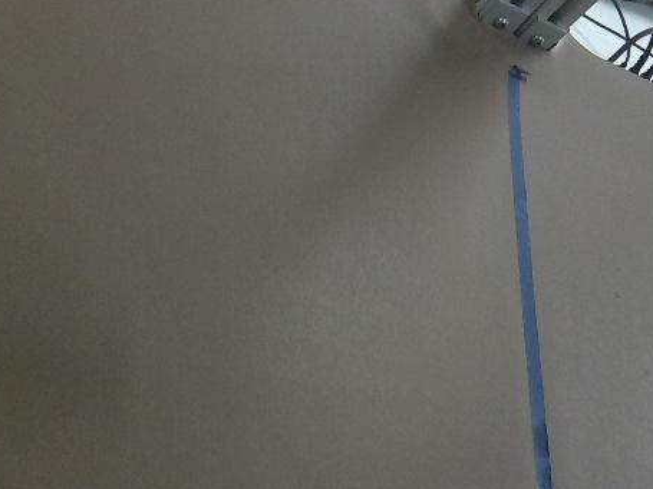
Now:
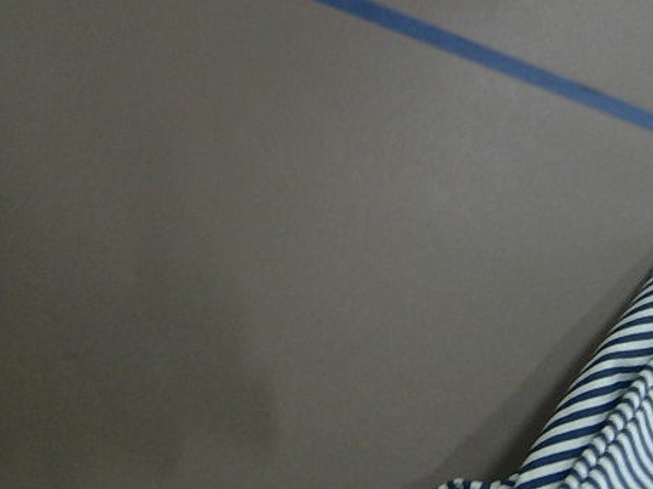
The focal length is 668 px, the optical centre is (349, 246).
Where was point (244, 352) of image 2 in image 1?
out of view
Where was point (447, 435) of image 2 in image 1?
out of view
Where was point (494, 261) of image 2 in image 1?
out of view
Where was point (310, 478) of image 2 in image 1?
out of view
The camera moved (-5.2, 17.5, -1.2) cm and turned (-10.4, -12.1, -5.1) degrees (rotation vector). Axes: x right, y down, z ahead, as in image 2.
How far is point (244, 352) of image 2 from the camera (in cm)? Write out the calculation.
Match in image 1: out of view, so can't triangulate
Estimated depth ~ 23.5 cm
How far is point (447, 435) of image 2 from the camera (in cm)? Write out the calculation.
Match in image 1: out of view, so can't triangulate
Estimated depth ~ 25.1 cm
